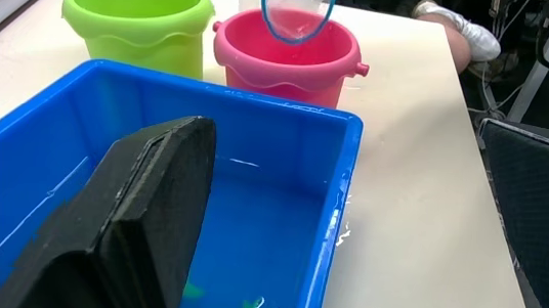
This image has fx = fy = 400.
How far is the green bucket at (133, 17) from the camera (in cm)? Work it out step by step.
Real size ≈ 10.4 cm
Edge pixels: (64, 3), (202, 31)
Size in the image = √((202 - 64)² + (31 - 3)²) = 141 px
Depth = focal length · real size / size in the image = 400 · 10.4 / 141 = 29.5 cm
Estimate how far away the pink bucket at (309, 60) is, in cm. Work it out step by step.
Real size ≈ 11.2 cm
Edge pixels: (214, 45), (367, 70)
Size in the image = √((367 - 214)² + (70 - 45)²) = 155 px
Depth = focal length · real size / size in the image = 400 · 11.2 / 155 = 28.9 cm
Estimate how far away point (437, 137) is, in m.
0.39
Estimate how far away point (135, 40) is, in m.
0.30
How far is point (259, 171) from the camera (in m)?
0.29
